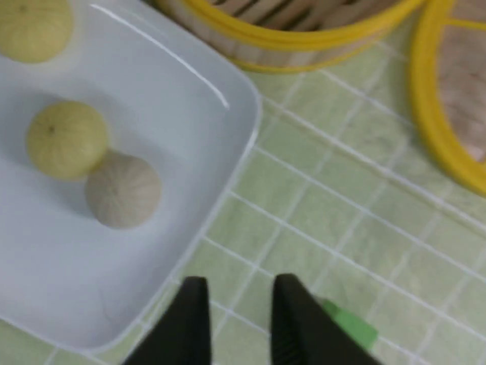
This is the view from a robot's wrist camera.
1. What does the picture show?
A dark gripper is over a light green checked surface with a white tray holding roundish yellowish and beige objects, a small green object, and yellow-rimmed items near the top and right.
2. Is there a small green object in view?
Yes, near the gripper.
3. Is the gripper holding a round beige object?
No, it isn't.
4. How wide is the object at (123,190), so I know how far to open the claw? Reply in plain English.
The object at (123,190) measures 2 inches across.
